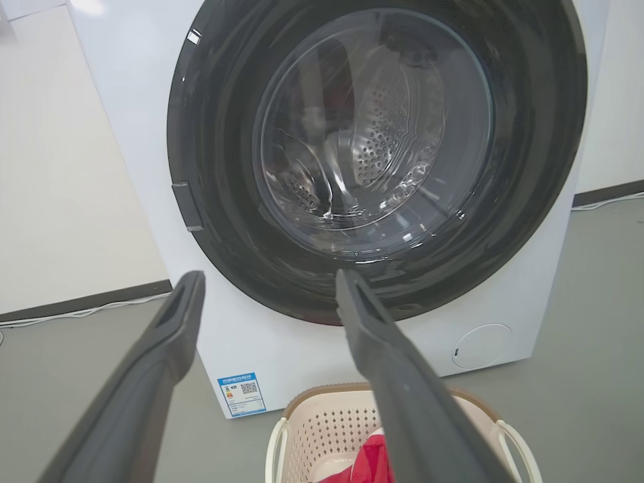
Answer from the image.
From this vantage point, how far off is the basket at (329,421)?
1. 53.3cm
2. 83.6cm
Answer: 1. 53.3cm
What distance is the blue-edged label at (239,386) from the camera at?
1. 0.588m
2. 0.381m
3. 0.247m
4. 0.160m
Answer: 1. 0.588m
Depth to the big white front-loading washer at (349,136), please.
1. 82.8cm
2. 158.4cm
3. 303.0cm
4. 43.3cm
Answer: 4. 43.3cm
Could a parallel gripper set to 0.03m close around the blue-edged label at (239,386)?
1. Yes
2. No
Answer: 2. No
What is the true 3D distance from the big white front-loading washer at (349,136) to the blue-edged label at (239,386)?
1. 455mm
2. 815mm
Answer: 1. 455mm
